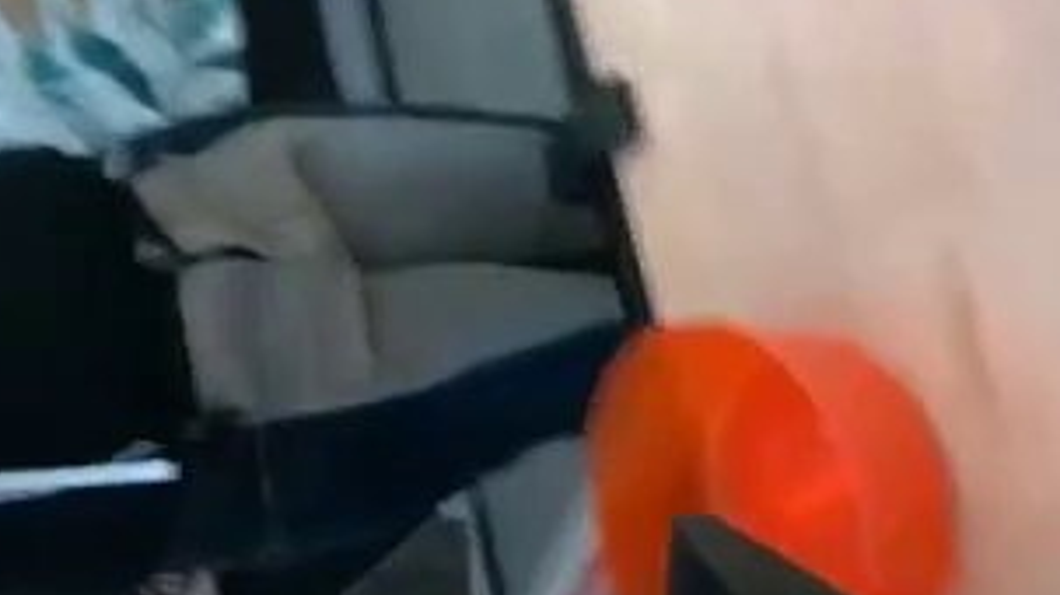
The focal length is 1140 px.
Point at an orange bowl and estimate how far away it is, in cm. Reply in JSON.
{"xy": [771, 491], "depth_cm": 35.6}
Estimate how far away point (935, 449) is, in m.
0.322
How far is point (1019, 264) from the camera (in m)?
0.292
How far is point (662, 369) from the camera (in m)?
0.361
